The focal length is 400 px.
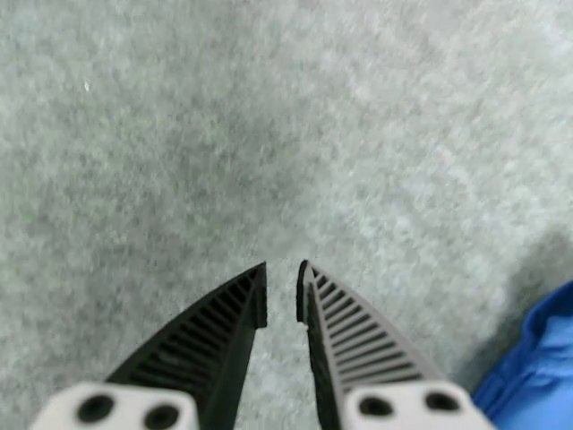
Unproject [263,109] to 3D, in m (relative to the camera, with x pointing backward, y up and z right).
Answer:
(-0.202, 0.053, -0.011)

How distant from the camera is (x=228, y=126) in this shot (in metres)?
0.197

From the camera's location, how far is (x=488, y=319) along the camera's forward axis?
0.189m

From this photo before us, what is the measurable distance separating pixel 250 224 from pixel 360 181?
5.9cm

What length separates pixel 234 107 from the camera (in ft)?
0.656

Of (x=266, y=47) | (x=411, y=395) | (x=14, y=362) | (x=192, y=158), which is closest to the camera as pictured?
(x=411, y=395)

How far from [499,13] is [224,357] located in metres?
0.261

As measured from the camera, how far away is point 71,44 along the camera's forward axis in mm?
196

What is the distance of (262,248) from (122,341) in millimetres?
68

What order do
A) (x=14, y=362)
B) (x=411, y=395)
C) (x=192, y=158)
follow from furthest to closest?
(x=192, y=158) → (x=14, y=362) → (x=411, y=395)

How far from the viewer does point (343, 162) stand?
20.0 cm

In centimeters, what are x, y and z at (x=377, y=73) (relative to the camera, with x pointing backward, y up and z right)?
(-21.9, 7.7, 5.0)

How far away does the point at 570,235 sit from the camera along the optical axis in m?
0.209

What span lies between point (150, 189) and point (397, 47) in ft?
0.506

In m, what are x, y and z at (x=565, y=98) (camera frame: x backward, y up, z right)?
(-0.234, 0.068, 0.162)

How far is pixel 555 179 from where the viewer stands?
8.54 inches

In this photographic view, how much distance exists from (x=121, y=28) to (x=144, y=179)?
8.2 cm

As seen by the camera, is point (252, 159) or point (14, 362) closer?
point (14, 362)

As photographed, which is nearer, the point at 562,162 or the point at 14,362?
the point at 14,362

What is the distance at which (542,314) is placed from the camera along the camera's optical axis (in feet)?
0.590

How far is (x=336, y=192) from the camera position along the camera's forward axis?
7.69 inches

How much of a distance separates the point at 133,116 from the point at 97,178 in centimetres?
3.5
